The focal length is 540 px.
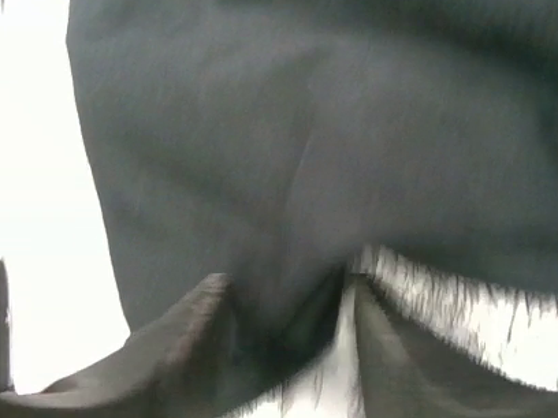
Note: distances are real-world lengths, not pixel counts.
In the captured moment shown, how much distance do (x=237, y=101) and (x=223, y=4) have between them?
0.044m

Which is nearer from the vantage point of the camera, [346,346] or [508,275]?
[508,275]

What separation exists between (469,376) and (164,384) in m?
0.044

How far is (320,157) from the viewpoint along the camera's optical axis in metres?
0.146

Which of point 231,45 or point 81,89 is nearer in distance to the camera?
point 231,45

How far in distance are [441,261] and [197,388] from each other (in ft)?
0.227

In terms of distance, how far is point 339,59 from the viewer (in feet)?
0.493

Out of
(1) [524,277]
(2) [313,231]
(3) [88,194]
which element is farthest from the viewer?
(3) [88,194]

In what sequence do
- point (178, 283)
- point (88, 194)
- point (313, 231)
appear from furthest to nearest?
point (88, 194)
point (178, 283)
point (313, 231)

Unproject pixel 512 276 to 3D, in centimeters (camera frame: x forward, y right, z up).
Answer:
(12.4, 5.5, -1.6)

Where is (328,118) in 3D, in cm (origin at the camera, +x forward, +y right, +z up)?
(14.7, 1.4, 2.5)

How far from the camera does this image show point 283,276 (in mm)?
149

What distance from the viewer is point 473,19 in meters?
0.131

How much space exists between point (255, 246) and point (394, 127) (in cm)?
5.2

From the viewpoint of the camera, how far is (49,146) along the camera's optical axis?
266 millimetres

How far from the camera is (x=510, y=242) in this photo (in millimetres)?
122

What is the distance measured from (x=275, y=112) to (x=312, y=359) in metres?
0.072

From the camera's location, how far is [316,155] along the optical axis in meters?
0.147

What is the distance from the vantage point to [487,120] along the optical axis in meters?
0.127

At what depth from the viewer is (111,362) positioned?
8.6 centimetres

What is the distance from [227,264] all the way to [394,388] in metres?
0.087

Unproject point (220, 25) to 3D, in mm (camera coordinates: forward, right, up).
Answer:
(183, -20, 62)

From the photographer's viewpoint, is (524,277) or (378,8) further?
(378,8)
